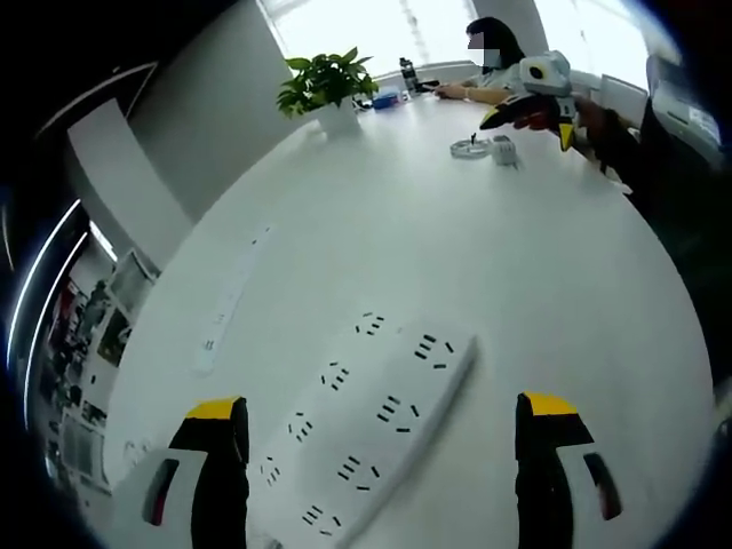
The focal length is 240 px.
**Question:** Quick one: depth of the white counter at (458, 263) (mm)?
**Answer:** approximately 216 mm

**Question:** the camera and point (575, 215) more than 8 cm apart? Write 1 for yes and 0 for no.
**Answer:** 1

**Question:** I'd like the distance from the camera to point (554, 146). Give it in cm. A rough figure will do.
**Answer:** approximately 30 cm

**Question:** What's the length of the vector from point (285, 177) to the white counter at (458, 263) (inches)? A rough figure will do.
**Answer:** approximately 22 in

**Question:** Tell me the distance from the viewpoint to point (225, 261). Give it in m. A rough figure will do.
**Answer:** approximately 0.39 m

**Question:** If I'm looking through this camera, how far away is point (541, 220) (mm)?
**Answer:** approximately 213 mm

